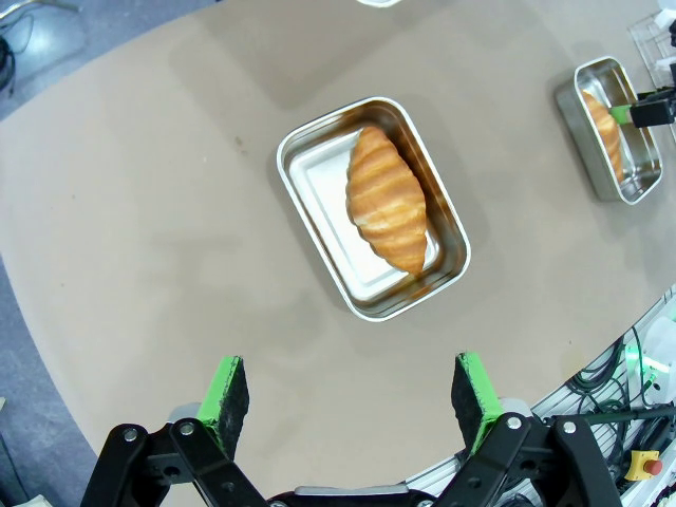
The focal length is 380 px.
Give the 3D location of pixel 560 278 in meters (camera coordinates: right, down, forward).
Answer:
(0.275, 0.024, 0.419)

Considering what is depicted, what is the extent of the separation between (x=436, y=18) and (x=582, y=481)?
0.462 metres

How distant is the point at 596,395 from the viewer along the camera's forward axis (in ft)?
1.904

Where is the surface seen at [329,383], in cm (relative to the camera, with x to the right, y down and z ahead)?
(-0.9, 13.0, 38.5)

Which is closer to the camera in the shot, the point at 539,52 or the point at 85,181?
the point at 85,181

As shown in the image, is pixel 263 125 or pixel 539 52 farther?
pixel 539 52

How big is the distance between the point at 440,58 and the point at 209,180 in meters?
0.285

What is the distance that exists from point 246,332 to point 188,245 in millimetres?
103

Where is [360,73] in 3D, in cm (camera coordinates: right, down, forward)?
(2.4, -19.5, 37.1)

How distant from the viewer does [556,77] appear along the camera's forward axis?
1.331 ft

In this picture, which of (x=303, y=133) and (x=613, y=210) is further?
(x=613, y=210)

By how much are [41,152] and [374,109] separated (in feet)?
1.198

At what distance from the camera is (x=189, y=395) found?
36.5 cm

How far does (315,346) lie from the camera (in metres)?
0.381

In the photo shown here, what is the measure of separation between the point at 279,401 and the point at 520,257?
0.312m

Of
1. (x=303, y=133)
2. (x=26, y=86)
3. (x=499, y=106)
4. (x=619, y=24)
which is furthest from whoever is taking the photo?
(x=26, y=86)

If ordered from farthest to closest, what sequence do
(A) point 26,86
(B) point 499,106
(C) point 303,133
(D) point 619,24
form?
1. (A) point 26,86
2. (D) point 619,24
3. (B) point 499,106
4. (C) point 303,133

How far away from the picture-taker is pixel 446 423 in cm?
40.8

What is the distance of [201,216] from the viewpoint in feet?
1.175

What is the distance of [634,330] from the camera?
0.569m

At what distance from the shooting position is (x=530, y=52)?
398 millimetres

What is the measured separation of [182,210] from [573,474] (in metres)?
0.368

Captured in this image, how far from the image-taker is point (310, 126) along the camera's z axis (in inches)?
12.64
